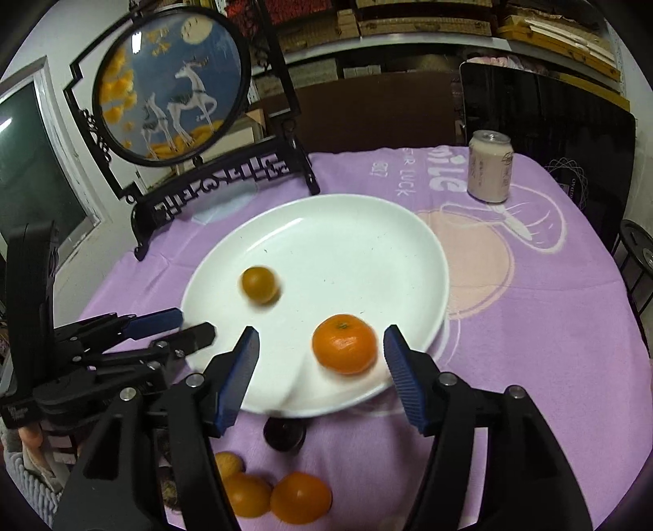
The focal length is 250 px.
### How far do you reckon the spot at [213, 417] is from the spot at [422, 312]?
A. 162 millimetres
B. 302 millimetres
A

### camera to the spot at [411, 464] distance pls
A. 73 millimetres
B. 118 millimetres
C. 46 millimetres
B

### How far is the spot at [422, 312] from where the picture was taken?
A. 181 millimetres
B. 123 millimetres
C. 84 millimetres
A

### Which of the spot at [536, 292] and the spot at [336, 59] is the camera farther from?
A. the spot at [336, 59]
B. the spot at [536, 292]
A

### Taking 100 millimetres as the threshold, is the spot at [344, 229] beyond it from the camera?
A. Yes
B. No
A

